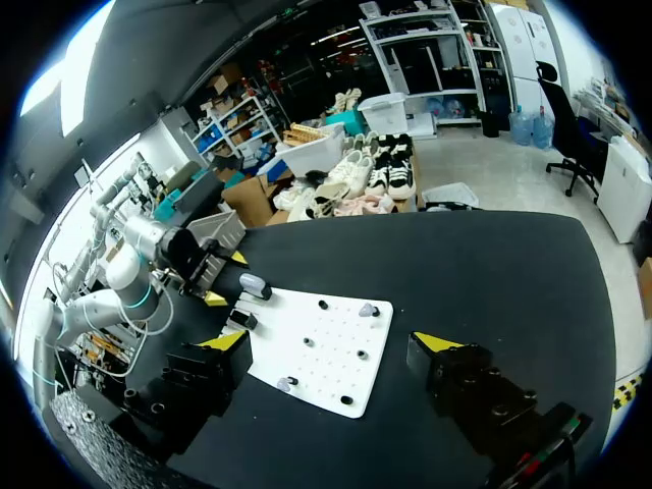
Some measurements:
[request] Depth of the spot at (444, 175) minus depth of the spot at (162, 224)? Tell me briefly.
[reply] Depth difference is 1.31 metres.
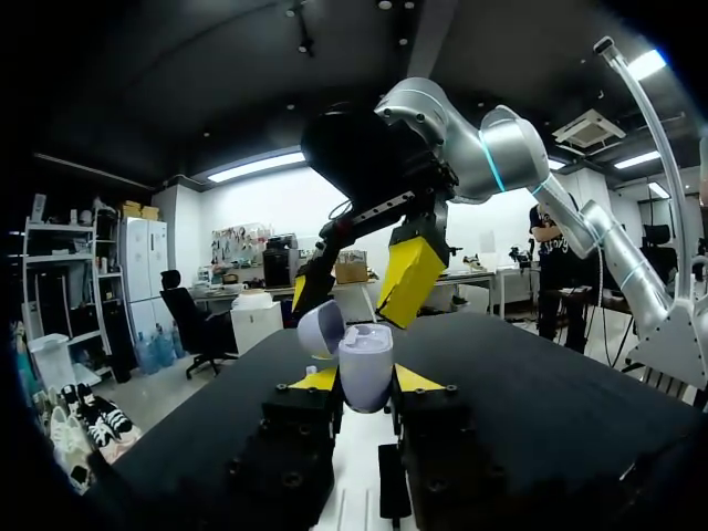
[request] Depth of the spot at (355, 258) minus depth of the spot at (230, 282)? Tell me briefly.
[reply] Depth difference is -0.53 metres.
